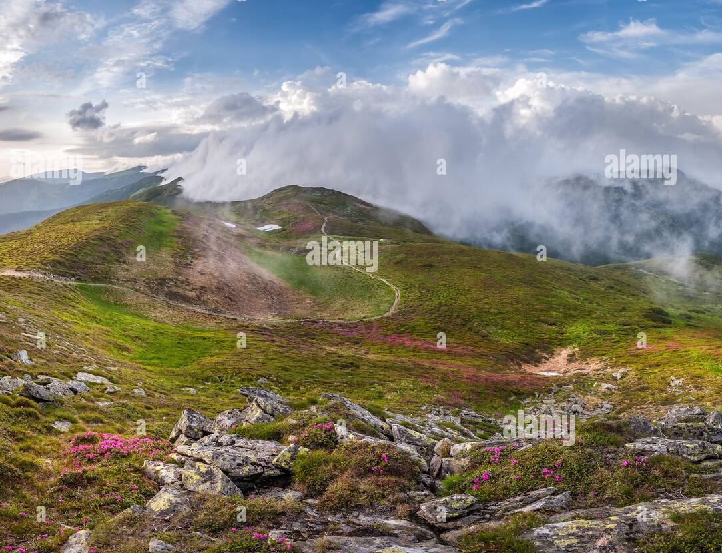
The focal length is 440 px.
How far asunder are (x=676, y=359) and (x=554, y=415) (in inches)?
1312

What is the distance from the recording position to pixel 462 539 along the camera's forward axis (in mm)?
13640

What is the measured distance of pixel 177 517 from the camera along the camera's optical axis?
14.7 metres

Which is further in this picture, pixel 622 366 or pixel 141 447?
pixel 622 366

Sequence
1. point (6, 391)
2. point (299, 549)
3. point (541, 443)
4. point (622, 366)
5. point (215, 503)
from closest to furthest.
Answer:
point (299, 549), point (215, 503), point (541, 443), point (6, 391), point (622, 366)

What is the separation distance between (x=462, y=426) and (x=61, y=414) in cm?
3040

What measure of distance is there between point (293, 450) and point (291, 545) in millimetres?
7012

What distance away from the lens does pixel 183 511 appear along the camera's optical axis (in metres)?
15.1

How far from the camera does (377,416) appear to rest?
29.8 m

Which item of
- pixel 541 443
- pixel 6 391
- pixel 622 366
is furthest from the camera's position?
pixel 622 366

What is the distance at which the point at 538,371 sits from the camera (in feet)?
256

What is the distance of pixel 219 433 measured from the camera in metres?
21.9

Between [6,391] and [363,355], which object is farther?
[363,355]

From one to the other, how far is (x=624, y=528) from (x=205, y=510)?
13105 mm

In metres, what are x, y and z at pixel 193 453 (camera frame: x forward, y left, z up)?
(19.55, 7.60, -8.00)

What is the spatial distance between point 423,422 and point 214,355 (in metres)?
32.4

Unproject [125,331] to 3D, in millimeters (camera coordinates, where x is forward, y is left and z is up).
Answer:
(57325, 31210, -7309)

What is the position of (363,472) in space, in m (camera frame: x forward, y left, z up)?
(17.94, -0.07, -8.02)

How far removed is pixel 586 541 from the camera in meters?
12.8

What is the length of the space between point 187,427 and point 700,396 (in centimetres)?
5089

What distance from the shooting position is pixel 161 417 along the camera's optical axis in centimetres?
2954

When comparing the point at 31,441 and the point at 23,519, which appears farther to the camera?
the point at 31,441

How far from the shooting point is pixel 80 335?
45342 mm
